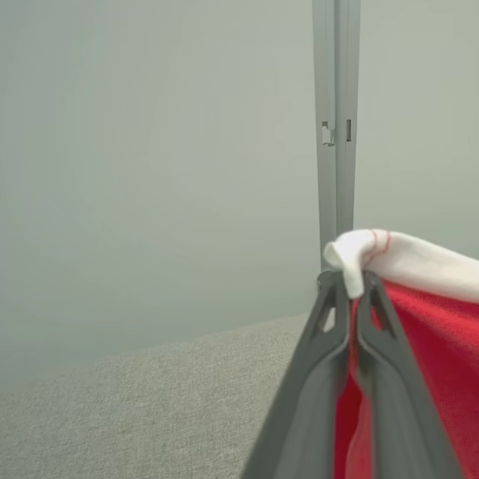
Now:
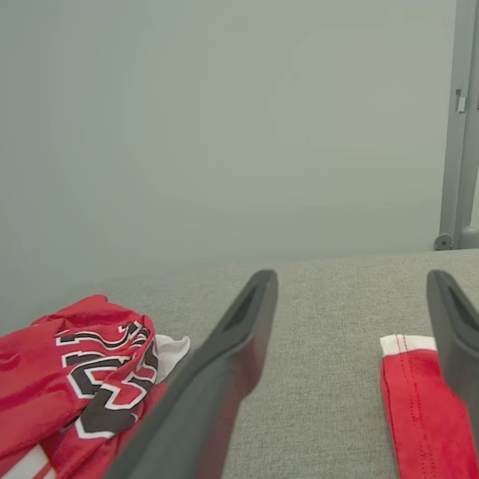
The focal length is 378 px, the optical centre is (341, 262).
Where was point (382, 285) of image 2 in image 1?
[245, 389]
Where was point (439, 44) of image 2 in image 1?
[299, 73]
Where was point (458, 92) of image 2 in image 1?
[325, 124]
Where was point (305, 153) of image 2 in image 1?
[155, 197]
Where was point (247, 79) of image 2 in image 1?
[64, 111]
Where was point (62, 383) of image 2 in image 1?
out of view
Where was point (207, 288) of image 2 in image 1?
[2, 428]
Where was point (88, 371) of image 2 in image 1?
out of view
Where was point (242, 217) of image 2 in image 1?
[81, 276]
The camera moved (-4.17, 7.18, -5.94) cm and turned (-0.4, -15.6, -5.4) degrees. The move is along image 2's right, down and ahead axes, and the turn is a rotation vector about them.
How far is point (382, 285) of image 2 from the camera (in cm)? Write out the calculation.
Same point in image 1: (245, 389)
Lens distortion: small
Without the rotation = (245, 389) rotated by (0.4, 15.6, 5.4) degrees = (339, 377)
Shift in y = 377 - 285 = 92 px
Pixels from centre = 377 - 262 = 115 px
Depth = (focal length * move down - pixels from centre * move ahead) / shift = (378 * 7.18 - 115 * (-5.94)) / 92 = (2714.04 - (-683.1)) / 92 = 3397.14 / 92 = 36.9 cm
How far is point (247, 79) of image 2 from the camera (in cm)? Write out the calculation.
Same point in image 1: (64, 111)
Lens distortion: too large to triangulate
Depth by eye: about 58.5 cm
